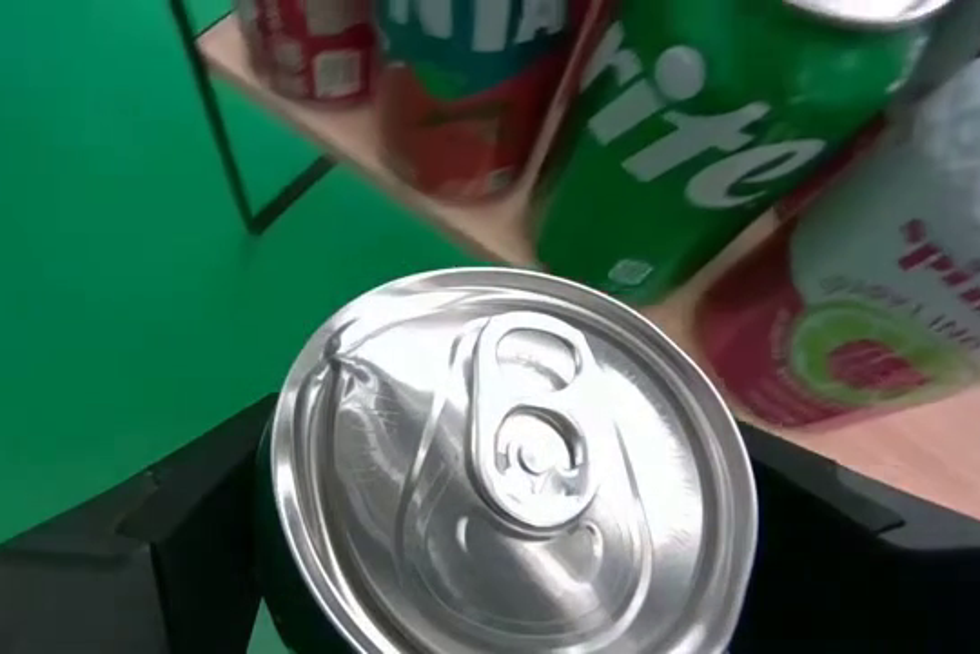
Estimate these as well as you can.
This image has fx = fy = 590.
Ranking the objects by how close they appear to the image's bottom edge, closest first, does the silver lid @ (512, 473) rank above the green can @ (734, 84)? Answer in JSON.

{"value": "yes"}

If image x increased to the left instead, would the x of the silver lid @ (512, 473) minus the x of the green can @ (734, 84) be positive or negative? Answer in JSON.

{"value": "positive"}

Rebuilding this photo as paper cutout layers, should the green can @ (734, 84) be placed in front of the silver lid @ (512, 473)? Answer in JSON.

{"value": "no"}

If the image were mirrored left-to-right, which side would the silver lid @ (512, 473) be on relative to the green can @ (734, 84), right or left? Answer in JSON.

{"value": "right"}

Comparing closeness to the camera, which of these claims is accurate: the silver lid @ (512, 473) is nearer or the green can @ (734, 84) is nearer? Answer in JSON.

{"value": "the silver lid is nearer"}

